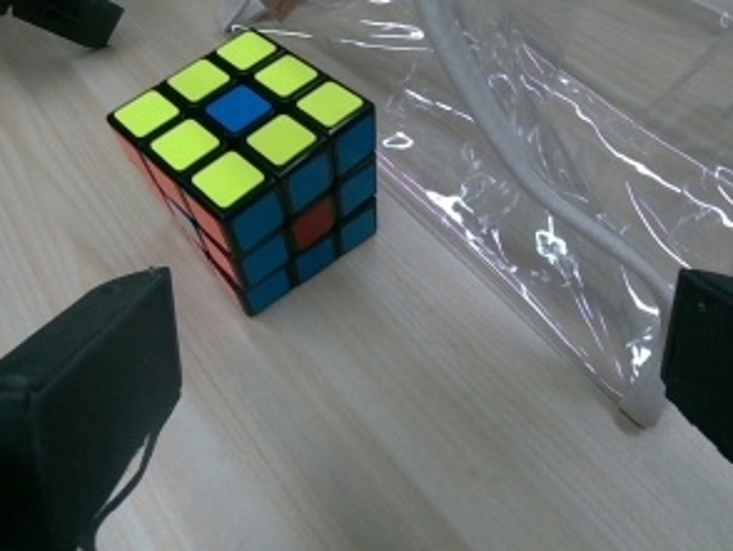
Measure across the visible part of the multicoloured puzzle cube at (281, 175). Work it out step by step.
Real span: about 7.7 cm
Endpoints: (199, 57), (337, 256)
Span in the image = sqrt((337 - 199)^2 + (256 - 57)^2) = 242 px
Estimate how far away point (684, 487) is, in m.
0.15
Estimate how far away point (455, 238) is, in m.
0.20
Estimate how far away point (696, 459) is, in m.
0.15
